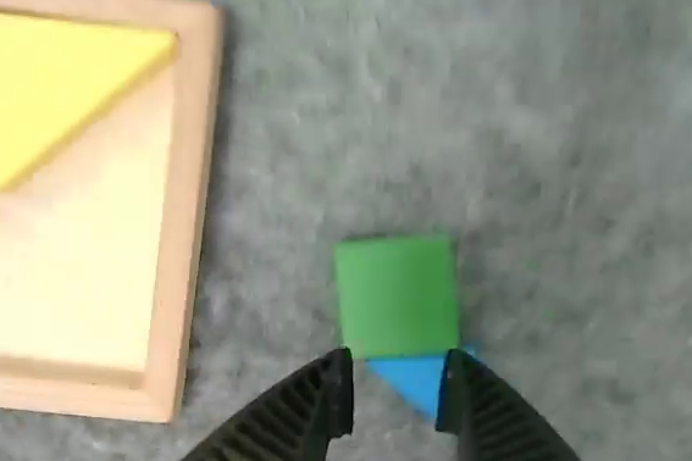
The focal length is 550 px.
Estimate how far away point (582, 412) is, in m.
0.19
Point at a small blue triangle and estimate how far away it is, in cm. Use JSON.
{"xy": [410, 378], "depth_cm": 17.1}
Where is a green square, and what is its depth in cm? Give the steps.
Location: (397, 295)
Edge pixels: (393, 238), (402, 356)
Span in pixels = √((402 - 393)² + (356 - 238)²) = 118 px
True span ≈ 3.6 cm
Distance from the camera = focal length · true span / span in pixels = 550 · 3.6 / 118 = 16.8 cm
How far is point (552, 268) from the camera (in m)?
0.18
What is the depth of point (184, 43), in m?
0.16
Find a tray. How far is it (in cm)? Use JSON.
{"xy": [183, 231], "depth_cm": 16.3}
